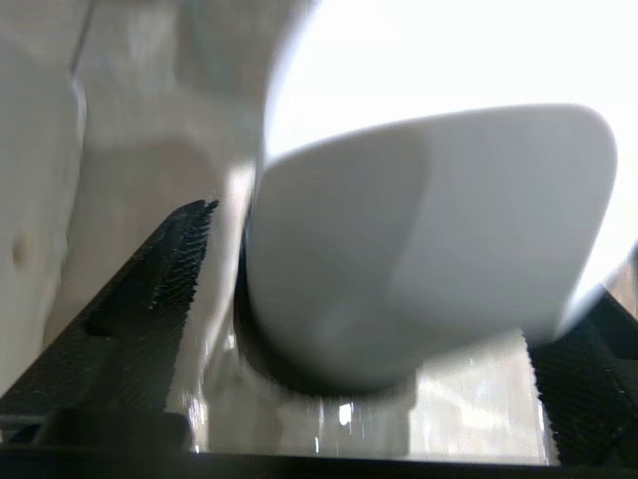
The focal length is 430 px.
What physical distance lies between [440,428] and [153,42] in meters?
0.355

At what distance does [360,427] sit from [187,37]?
0.321m

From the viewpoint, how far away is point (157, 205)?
293mm

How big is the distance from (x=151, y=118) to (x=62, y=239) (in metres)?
0.109

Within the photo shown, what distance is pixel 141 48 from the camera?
33.4 cm

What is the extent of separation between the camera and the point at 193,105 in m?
0.325

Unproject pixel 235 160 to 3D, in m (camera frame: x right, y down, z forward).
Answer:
(-0.062, -0.058, 0.316)

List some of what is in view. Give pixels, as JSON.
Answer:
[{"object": "small white plastic cleaner bottle", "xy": [418, 239]}]

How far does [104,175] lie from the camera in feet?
0.963

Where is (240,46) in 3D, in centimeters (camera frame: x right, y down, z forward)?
(-6.5, -15.8, 35.0)

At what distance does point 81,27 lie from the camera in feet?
1.084

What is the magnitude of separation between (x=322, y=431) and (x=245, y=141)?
0.686 ft

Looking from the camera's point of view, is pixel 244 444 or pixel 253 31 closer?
pixel 244 444

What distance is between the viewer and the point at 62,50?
0.320 meters

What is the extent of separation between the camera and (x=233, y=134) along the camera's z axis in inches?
12.70

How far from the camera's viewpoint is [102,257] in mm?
273
